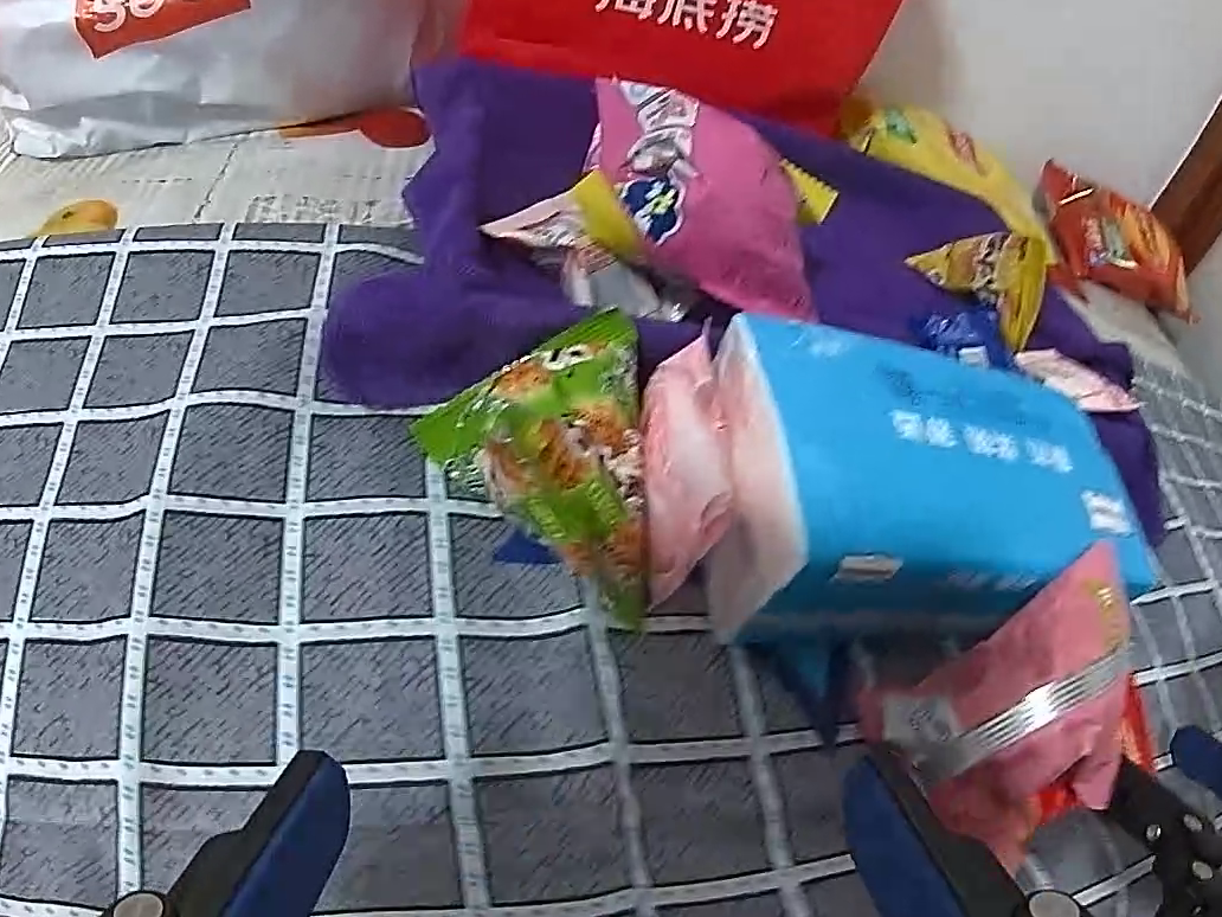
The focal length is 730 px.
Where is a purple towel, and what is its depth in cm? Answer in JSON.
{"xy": [407, 340], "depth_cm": 20.5}
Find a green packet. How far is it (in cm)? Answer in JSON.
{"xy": [546, 436], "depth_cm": 16.7}
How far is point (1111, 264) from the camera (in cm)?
45.8
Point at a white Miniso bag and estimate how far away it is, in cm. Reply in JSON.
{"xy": [191, 8], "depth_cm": 22.0}
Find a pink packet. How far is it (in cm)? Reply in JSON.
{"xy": [683, 436], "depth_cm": 19.0}
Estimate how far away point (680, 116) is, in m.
0.211
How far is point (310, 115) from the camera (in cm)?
30.8
